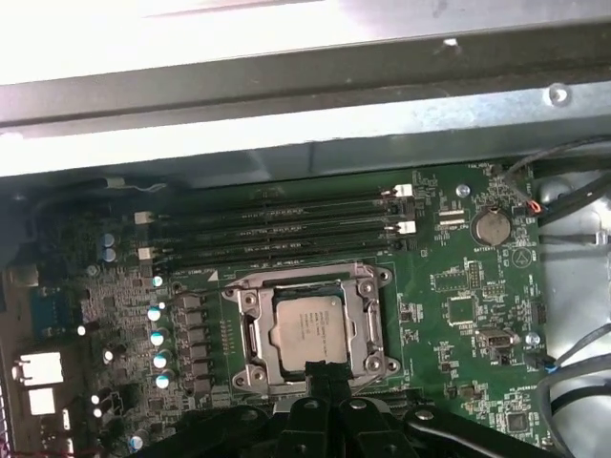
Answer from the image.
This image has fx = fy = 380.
Could you check which is nearer to the camera, the spot at pixel (7, 144) or the spot at pixel (301, 239)? Tell me briefly.
The spot at pixel (7, 144), it seems.
From the camera, how far is the spot at pixel (525, 397)? Report lengths in millimeters. Tell me briefly.
236mm or so.
The spot at pixel (440, 292) to the spot at pixel (20, 376), how far? Report lengths in millimeters. Tell me briefly.
Around 245mm.
If I drew a straight line from the spot at pixel (525, 397) to the spot at pixel (297, 310), how long would it be? Report lengths in millimeters. Tell me briefly.
I get 155mm.
Give me the depth of the spot at pixel (110, 341). Report lengths in millimeters. Tell me briefly.
Close to 235mm.
Looking at this photo, what's the depth of the spot at pixel (297, 310)? Report lengths in millimeters. Tell me briefly.
The depth is 225mm.
Report the depth value at the spot at pixel (20, 376). Report lengths in millimeters. Tell me briefly.
The camera is 205mm from the spot at pixel (20, 376).
